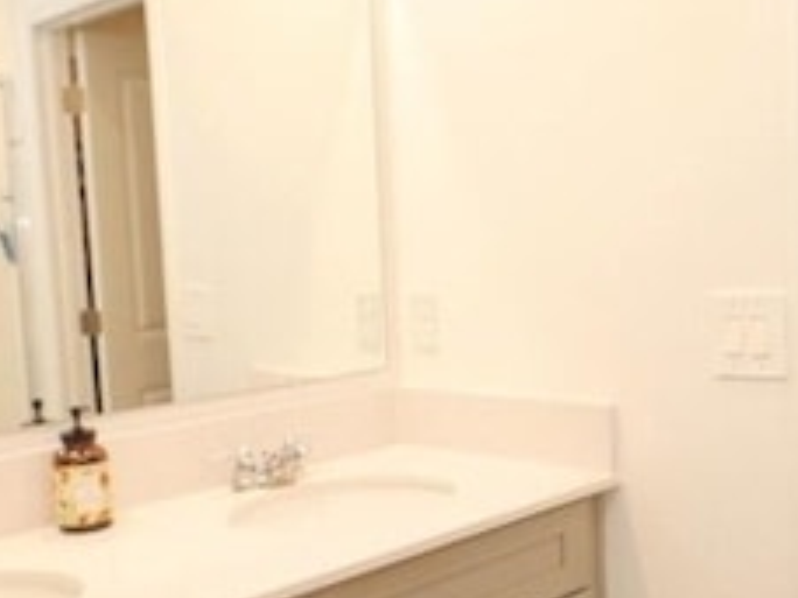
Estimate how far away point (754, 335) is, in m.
1.67
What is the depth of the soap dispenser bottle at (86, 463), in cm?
166.2
